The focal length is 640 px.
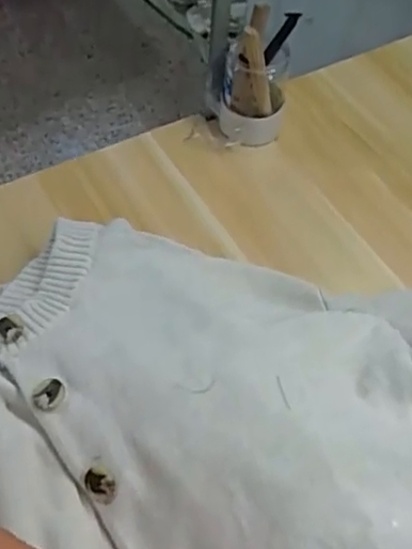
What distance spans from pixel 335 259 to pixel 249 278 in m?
0.191

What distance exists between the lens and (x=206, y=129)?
828 mm

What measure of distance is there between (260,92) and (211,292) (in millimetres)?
313

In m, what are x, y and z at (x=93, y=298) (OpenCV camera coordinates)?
(-0.104, 0.022, 0.599)

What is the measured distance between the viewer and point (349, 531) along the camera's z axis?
43.6 centimetres

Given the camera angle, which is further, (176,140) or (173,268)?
(176,140)

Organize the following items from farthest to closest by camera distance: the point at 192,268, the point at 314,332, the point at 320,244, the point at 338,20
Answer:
the point at 338,20
the point at 320,244
the point at 192,268
the point at 314,332

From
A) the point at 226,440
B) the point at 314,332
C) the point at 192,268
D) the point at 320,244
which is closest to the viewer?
the point at 226,440

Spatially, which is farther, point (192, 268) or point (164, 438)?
point (192, 268)

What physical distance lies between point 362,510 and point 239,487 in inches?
3.37

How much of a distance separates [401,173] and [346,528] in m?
0.515

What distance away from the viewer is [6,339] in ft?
1.852

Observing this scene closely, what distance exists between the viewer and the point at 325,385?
20.31 inches

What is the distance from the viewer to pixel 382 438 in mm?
486

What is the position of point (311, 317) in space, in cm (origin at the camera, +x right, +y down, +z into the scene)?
(9.6, 3.9, 58.4)

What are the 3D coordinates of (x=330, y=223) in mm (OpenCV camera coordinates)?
(157, -64, 807)

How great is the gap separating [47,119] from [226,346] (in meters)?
1.425

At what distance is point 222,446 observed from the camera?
1.530 feet

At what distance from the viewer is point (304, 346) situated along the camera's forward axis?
552 millimetres

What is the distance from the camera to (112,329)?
56.1cm

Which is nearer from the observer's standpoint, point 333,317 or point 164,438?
point 164,438

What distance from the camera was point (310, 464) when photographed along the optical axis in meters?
0.454

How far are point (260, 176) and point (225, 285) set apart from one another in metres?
0.250
